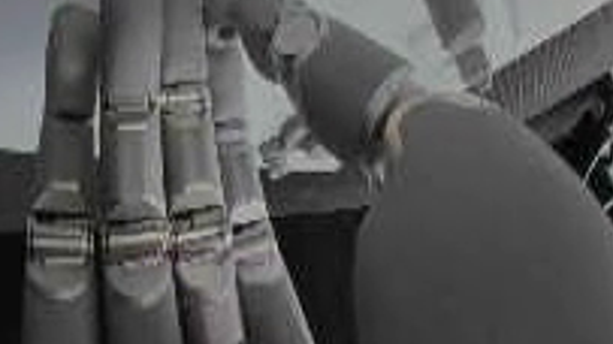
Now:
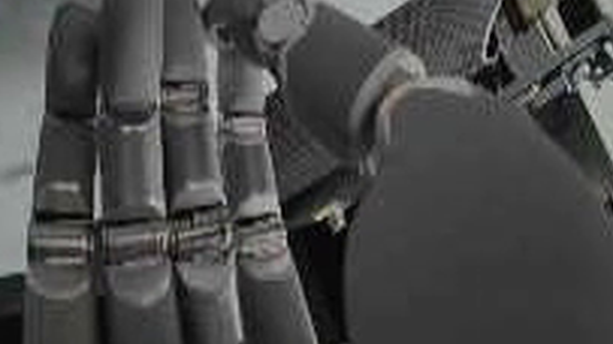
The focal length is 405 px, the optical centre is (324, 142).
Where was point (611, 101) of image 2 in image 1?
out of view
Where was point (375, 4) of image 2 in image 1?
out of view
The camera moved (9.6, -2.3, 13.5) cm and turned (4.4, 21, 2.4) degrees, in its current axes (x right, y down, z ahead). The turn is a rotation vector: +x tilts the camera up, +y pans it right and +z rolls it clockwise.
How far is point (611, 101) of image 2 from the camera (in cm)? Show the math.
Same point in image 1: out of view, so can't triangulate
Depth ≈ 281.8 cm
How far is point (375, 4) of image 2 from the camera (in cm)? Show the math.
Same point in image 1: out of view, so can't triangulate
Depth ≈ 22.9 cm
